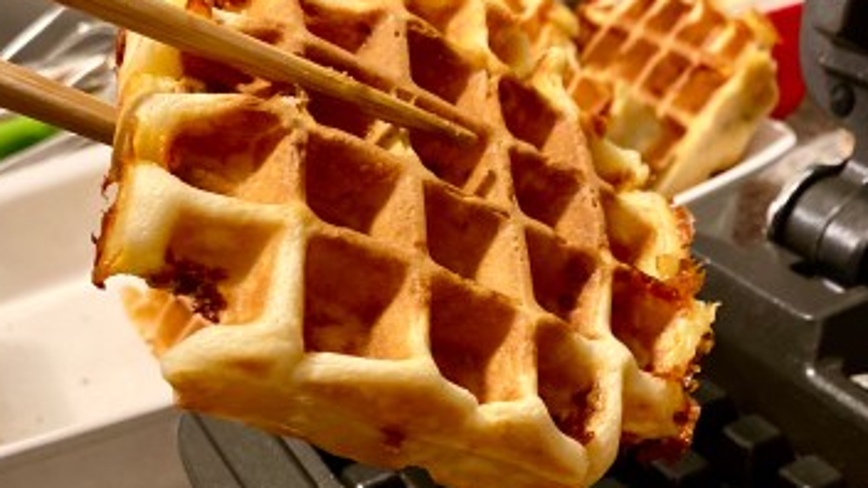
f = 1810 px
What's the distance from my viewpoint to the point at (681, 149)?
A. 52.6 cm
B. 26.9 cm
A
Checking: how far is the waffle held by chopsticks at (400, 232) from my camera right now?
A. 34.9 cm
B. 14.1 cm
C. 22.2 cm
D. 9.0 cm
A
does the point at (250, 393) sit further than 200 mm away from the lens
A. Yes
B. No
A
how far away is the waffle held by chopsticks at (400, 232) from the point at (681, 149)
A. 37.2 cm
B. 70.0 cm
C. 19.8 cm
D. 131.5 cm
C
